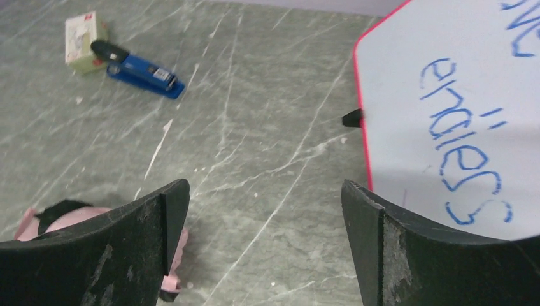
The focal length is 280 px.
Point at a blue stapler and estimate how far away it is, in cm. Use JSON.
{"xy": [130, 68], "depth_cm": 42.2}
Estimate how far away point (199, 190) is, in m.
0.373
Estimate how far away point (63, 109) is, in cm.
45.8
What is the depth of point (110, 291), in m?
0.080
